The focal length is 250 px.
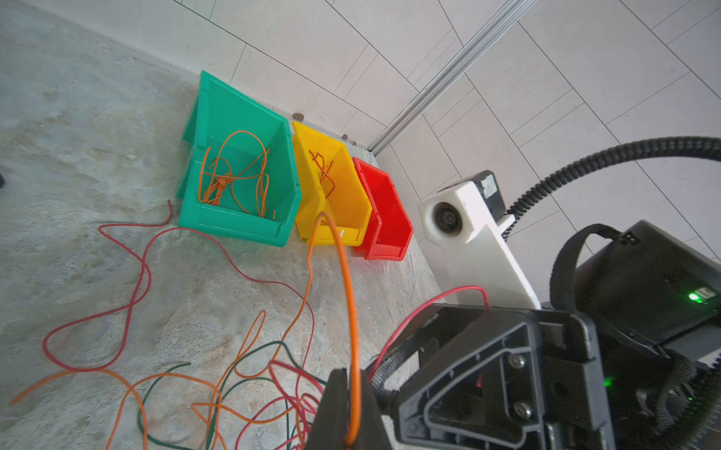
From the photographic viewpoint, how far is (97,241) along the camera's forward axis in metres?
0.22

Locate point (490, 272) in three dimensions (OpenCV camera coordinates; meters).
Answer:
(0.082, 0.020, 0.147)

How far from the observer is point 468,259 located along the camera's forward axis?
0.485ft

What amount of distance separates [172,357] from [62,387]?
64 millimetres

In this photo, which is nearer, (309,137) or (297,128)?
(297,128)

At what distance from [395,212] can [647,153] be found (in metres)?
0.42

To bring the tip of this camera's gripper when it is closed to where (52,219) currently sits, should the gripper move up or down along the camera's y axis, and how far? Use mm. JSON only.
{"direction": "up", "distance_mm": 64}

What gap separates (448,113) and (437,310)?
2.127 ft

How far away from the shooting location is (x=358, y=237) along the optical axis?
0.42 metres

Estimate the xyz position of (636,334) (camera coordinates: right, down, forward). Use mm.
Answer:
(136, 43, 119)

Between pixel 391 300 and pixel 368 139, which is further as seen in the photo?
pixel 368 139

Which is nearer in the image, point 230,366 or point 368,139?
point 230,366

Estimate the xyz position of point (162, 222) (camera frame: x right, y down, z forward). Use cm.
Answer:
(-19.6, -1.4, 26.4)

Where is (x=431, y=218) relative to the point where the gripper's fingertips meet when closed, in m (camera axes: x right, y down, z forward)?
(0.050, -0.060, 0.060)

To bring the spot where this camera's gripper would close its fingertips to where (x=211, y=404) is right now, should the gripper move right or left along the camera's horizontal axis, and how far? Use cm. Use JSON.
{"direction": "left", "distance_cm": 12.2}

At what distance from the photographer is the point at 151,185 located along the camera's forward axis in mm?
273

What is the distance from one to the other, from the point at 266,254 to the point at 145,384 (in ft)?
0.55

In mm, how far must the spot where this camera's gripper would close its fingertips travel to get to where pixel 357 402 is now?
24

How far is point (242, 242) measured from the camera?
1.035 ft

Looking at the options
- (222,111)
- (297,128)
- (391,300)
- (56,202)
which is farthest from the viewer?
(391,300)

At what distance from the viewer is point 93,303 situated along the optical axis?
0.20 meters

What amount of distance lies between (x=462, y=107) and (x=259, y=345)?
2.222 feet

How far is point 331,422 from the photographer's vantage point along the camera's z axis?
0.07m

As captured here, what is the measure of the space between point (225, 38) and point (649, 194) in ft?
2.54

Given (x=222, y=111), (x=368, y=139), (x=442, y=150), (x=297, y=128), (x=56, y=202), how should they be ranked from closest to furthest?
(x=56, y=202)
(x=222, y=111)
(x=297, y=128)
(x=442, y=150)
(x=368, y=139)

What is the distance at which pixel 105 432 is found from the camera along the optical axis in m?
0.17

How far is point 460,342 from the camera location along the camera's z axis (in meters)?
0.12
